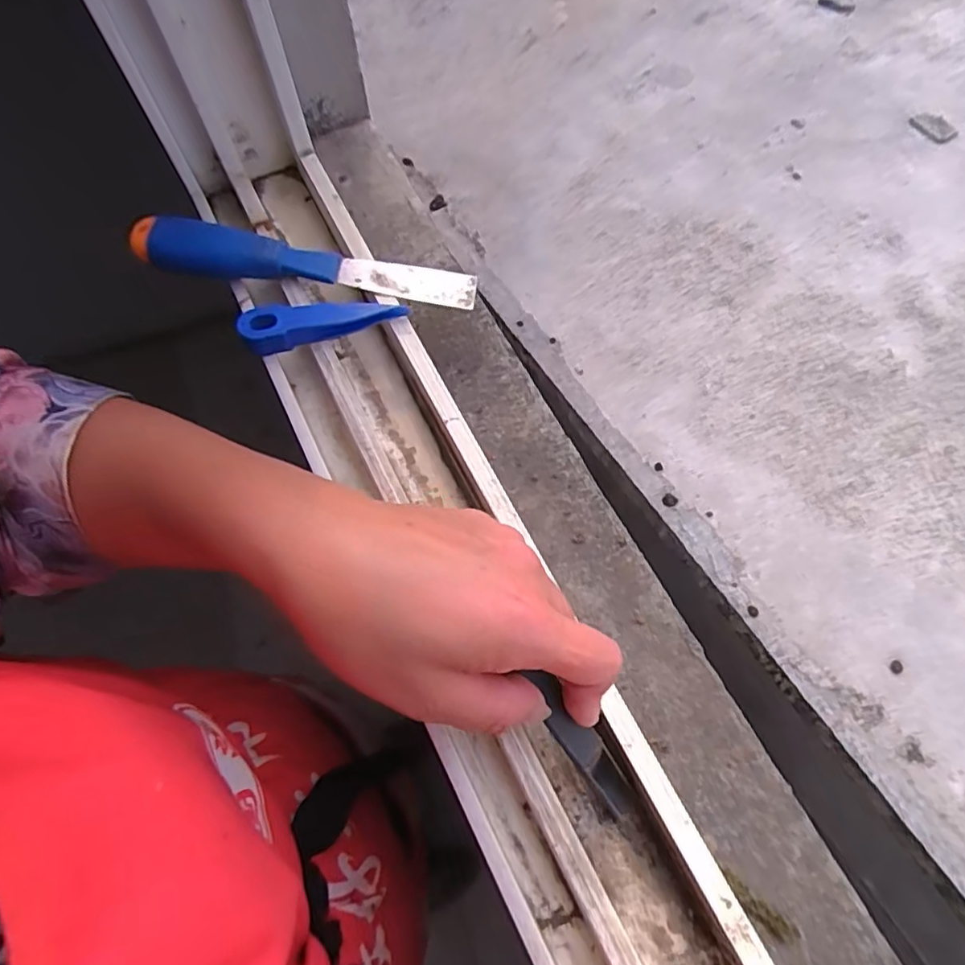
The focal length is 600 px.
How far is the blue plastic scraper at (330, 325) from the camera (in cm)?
31.3
